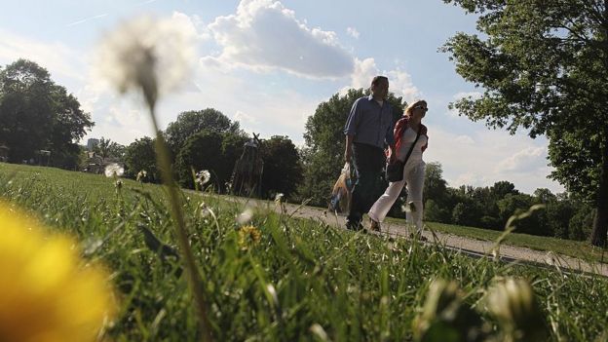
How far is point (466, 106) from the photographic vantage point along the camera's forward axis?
2453 cm

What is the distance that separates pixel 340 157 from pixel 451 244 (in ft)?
177

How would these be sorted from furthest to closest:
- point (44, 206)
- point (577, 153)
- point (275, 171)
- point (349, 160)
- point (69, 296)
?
point (275, 171)
point (577, 153)
point (349, 160)
point (44, 206)
point (69, 296)

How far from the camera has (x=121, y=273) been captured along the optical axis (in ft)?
4.66

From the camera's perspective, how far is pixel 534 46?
21.6 m

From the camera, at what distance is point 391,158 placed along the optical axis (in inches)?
336

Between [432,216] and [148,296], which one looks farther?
[432,216]

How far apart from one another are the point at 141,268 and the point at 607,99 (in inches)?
910

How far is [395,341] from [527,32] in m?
22.8

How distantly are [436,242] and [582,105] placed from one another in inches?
832

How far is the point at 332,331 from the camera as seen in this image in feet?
3.90

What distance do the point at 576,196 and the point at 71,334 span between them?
3361cm

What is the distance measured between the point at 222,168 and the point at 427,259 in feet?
244

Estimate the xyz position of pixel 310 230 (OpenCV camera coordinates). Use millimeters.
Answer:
(41, 384, 3688)

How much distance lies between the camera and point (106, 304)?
45.4 inches

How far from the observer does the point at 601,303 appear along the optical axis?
242cm

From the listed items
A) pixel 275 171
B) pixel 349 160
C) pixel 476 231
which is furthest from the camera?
pixel 275 171

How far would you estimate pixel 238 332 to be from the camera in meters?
1.15

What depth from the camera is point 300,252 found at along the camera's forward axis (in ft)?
5.21

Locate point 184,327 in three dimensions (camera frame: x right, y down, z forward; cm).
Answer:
(-24, 31, 113)

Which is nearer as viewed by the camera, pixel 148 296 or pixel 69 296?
pixel 69 296

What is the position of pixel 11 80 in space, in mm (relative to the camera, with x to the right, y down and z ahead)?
(-39112, -12105, 76188)

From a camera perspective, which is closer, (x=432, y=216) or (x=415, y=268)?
(x=415, y=268)
